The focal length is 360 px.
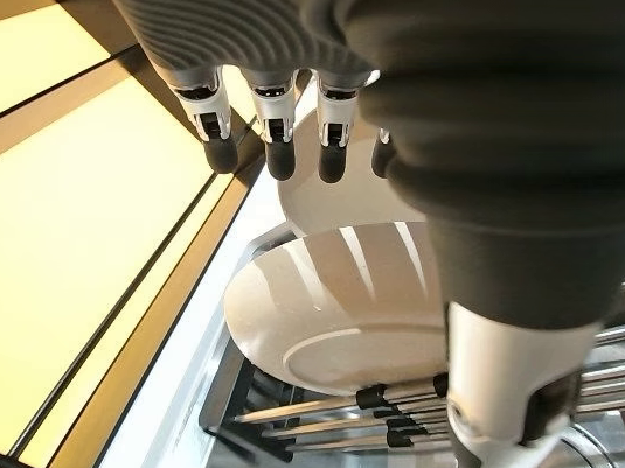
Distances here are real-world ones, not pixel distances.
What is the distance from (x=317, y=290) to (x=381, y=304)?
0.110 feet

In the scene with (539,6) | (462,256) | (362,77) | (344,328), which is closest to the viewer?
(539,6)

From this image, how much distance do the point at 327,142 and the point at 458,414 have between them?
0.128 meters

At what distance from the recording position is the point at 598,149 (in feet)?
0.165

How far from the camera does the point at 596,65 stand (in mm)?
46

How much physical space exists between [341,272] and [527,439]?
11.5 centimetres

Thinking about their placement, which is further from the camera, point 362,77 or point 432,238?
point 362,77

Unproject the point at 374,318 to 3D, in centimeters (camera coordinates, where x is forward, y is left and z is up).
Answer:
(18.7, -3.2, -4.3)

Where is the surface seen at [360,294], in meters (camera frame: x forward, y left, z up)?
(0.185, -0.024, -0.031)

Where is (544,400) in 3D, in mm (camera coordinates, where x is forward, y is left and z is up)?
(71, -45, -32)

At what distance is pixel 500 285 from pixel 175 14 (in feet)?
0.267

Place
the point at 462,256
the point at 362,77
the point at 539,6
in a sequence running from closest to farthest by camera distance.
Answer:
the point at 539,6, the point at 462,256, the point at 362,77

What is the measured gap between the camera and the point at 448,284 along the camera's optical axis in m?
0.070

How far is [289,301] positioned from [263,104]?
0.102 m

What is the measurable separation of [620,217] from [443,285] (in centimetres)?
2.9

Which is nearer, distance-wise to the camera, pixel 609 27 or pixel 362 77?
pixel 609 27

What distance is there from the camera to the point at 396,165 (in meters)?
0.066

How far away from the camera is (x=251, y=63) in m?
0.091

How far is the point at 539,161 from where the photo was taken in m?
0.052

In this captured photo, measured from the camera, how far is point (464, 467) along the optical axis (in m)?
0.091

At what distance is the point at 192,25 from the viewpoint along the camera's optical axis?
78 millimetres

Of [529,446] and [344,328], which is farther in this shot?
[344,328]

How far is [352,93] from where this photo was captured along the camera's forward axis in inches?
5.90
